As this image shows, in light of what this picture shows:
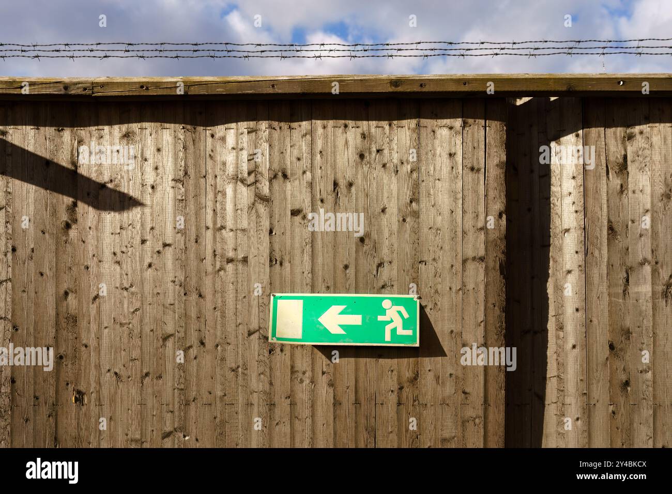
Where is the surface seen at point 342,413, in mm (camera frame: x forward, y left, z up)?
(2973, -59, -1404)

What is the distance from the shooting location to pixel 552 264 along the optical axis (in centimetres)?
301

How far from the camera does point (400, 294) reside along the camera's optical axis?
2.93 m

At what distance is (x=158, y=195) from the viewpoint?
3.01 m

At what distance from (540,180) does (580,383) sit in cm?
176

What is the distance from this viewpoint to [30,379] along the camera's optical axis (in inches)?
119

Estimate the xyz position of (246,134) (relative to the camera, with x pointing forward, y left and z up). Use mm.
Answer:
(3033, 771, 971)

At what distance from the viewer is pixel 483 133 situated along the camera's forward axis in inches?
117

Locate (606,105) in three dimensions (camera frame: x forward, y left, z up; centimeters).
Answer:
(304, -233, 122)

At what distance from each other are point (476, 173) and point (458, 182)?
167mm

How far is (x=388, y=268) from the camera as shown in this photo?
295 cm

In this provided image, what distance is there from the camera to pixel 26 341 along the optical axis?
3.01 metres

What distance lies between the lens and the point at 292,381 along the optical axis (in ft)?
9.77

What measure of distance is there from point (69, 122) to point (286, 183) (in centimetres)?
196

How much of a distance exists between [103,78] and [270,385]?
293 cm

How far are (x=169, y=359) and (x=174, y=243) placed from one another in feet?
3.26

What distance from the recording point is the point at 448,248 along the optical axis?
2930 mm

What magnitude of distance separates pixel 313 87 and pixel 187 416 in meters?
2.97
